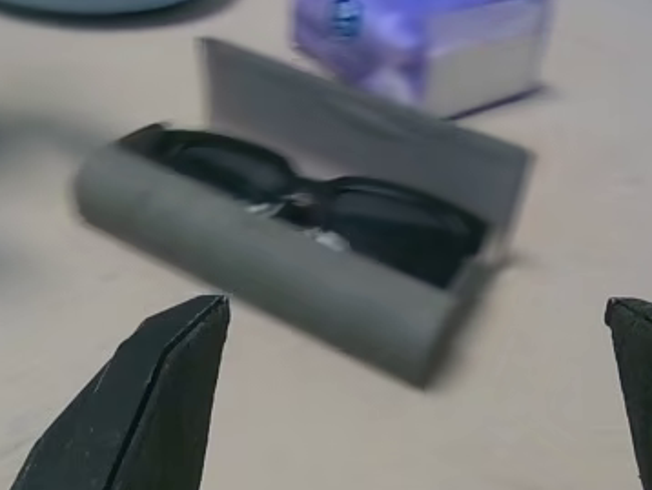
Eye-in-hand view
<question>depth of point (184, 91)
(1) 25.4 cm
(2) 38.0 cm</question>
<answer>(2)</answer>
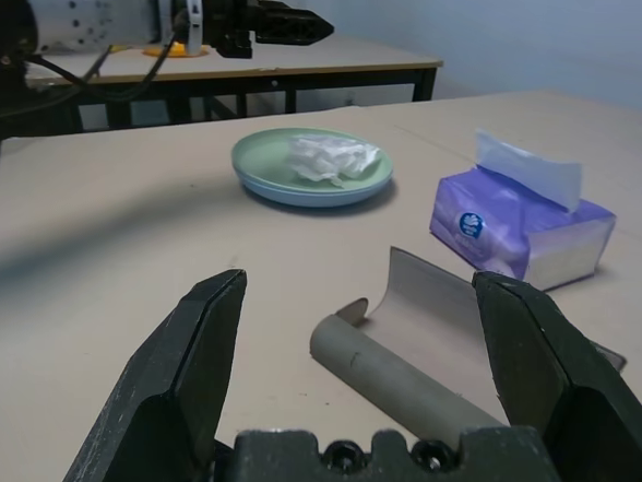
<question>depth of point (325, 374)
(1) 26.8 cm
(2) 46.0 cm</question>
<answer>(1)</answer>
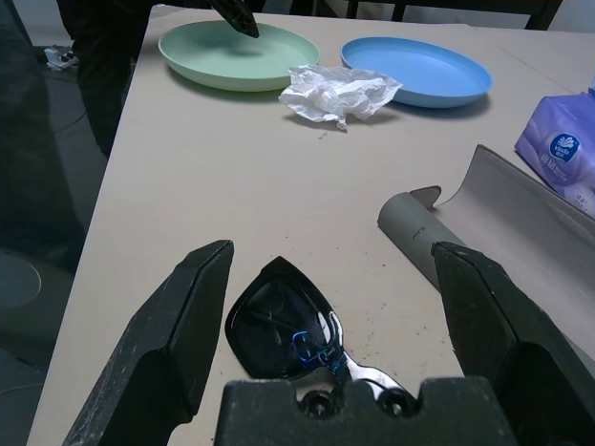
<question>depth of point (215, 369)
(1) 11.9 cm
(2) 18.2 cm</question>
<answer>(2)</answer>
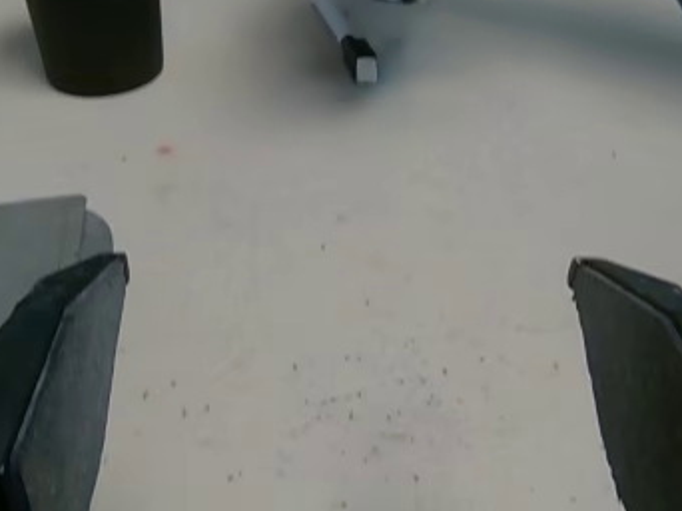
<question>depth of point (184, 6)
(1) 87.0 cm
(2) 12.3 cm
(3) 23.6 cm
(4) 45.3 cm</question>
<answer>(4)</answer>
